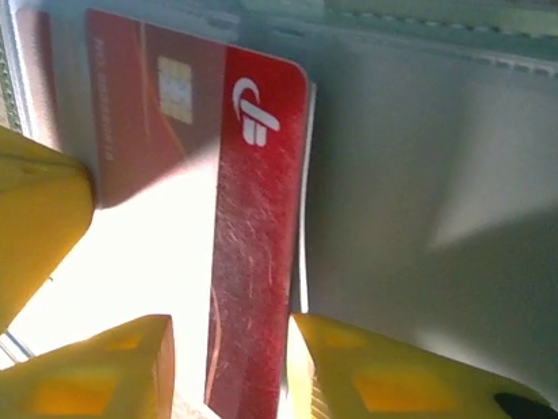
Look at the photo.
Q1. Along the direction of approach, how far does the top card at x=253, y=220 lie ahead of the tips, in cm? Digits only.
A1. 1.0

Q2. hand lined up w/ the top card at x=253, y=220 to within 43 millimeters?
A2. Yep.

